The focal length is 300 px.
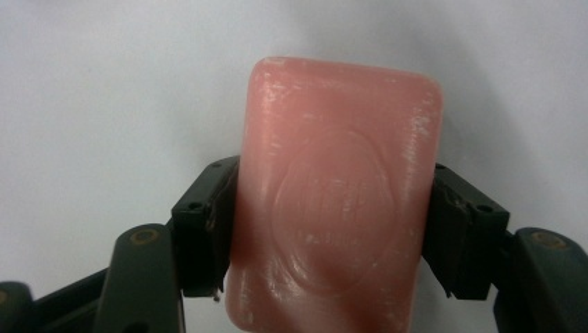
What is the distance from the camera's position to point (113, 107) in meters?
0.107

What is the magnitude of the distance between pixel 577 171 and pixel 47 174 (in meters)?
0.192

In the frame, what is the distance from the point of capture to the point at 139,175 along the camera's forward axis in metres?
0.109

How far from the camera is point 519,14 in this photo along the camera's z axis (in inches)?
4.06

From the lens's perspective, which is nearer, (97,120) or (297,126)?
(297,126)

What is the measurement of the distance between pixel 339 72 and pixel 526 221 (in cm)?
9.5

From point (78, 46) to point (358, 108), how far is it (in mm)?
102

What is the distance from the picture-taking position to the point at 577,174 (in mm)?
108

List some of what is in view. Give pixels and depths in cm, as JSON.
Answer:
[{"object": "pink soap bar", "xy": [333, 201], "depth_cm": 6.9}]

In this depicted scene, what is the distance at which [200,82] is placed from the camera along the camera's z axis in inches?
4.17

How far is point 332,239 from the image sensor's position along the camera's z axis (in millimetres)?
69

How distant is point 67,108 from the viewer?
0.107 m

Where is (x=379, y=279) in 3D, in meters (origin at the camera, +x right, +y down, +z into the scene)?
(0.020, 0.026, 0.070)

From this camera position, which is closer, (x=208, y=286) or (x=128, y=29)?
(x=208, y=286)

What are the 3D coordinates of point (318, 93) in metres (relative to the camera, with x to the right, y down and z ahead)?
(0.006, -0.016, 0.068)

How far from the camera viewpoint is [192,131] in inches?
4.23

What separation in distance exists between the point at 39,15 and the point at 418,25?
0.131 meters
